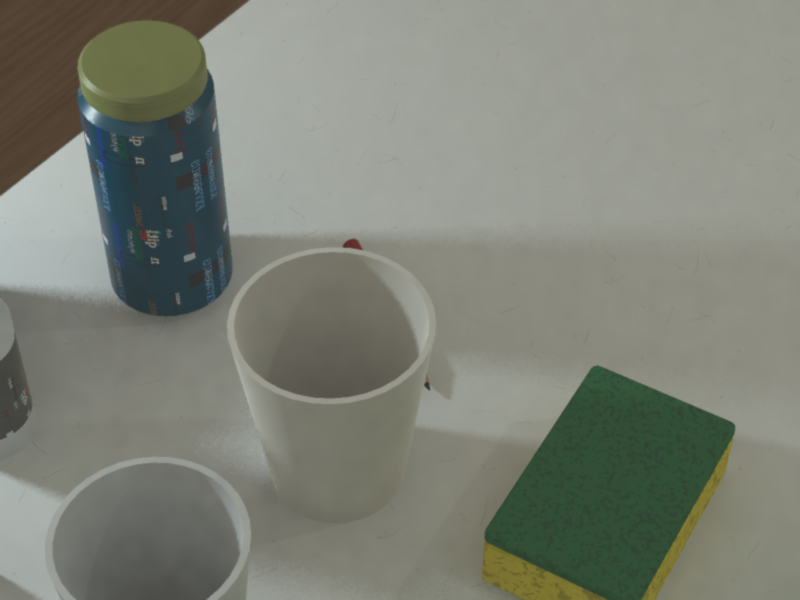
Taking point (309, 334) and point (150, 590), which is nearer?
point (150, 590)

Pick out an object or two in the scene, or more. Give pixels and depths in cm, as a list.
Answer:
- cup (331, 352): 81.6 cm
- sponge (608, 495): 77.0 cm

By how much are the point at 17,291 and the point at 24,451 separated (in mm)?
107

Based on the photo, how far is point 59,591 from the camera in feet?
2.136

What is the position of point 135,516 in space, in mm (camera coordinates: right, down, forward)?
(-109, 89, 710)

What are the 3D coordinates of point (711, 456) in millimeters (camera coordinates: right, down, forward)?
(142, 72, 785)

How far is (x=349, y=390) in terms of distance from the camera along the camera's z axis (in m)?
0.832

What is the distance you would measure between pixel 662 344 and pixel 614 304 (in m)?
0.035

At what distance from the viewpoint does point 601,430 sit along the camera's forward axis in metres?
0.795

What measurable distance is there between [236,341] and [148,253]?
0.124 meters

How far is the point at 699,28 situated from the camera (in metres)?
1.051

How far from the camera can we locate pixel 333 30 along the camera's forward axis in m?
1.050

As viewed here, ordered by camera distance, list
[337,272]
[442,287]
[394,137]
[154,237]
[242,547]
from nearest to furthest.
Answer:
[242,547] < [337,272] < [154,237] < [442,287] < [394,137]

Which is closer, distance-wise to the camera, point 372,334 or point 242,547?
point 242,547

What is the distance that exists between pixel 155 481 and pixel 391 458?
123 millimetres

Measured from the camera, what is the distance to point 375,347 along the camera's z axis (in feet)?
2.649

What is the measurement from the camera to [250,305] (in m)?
0.767

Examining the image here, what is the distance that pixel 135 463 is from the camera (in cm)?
69.1
